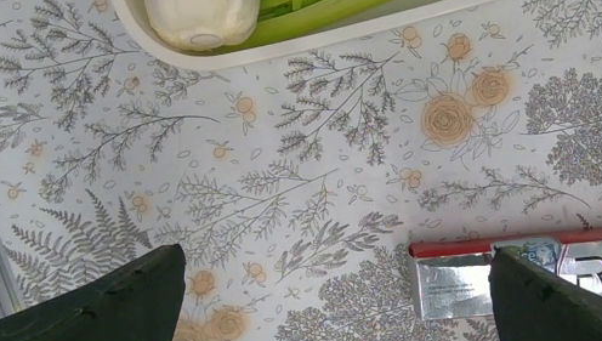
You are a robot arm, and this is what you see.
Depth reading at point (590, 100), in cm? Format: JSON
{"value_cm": 38.3}
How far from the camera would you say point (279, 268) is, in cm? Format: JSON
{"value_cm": 42.0}
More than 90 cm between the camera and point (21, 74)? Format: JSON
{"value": false}
